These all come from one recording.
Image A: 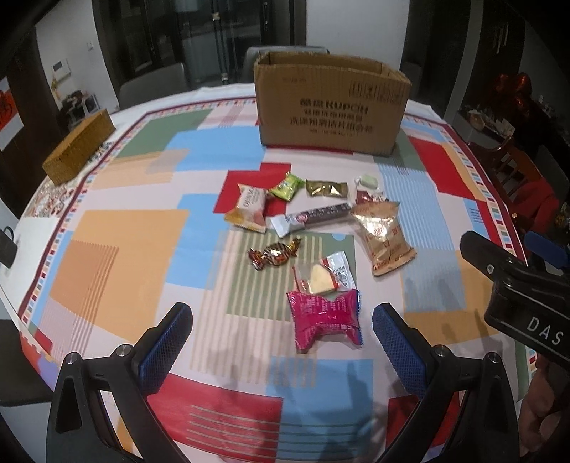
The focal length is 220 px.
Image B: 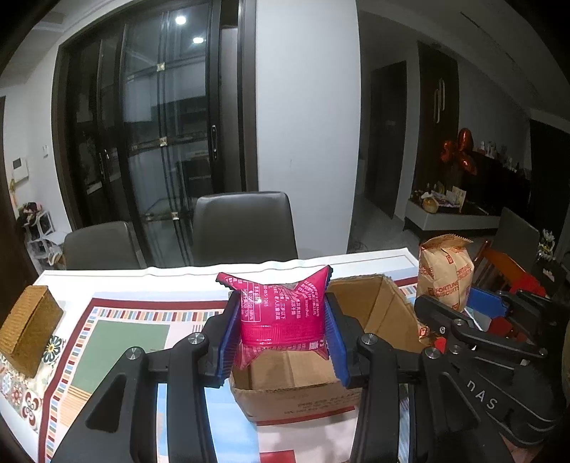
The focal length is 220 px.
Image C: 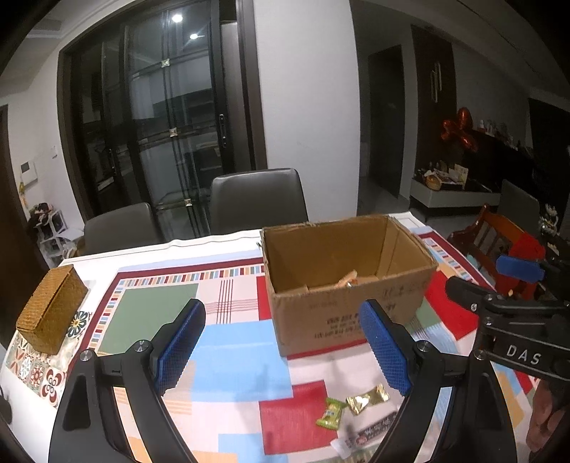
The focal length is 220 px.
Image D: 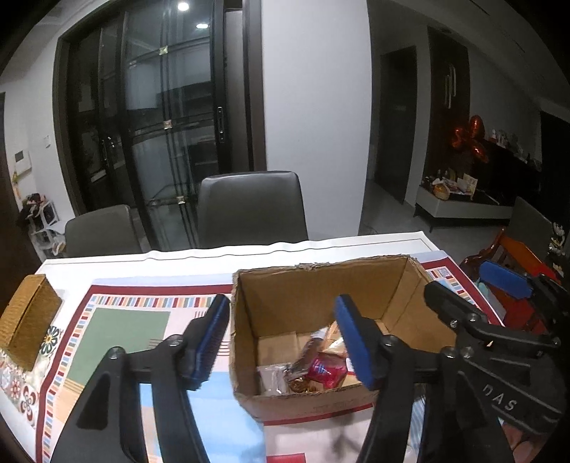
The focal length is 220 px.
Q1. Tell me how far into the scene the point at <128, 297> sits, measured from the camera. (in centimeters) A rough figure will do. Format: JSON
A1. {"result_cm": 40}

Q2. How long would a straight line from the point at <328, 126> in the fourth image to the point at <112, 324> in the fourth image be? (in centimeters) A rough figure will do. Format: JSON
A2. {"result_cm": 122}

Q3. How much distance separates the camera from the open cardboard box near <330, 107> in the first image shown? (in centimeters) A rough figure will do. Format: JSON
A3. {"result_cm": 28}

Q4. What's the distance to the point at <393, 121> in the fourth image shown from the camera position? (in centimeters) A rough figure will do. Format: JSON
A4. {"result_cm": 242}

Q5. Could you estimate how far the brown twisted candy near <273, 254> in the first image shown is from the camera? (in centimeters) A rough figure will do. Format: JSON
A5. {"result_cm": 23}

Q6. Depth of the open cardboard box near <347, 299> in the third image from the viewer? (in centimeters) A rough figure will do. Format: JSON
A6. {"result_cm": 24}

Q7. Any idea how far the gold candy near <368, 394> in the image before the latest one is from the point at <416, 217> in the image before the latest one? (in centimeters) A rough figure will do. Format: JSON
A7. {"result_cm": 242}

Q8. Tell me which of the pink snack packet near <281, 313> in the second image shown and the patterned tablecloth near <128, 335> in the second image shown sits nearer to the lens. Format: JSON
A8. {"result": "pink snack packet"}

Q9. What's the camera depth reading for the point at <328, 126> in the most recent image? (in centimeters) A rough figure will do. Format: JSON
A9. {"result_cm": 104}

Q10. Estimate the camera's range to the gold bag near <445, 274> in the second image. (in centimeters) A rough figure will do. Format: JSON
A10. {"result_cm": 11}

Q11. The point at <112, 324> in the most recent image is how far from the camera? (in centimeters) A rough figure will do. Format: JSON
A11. {"result_cm": 33}

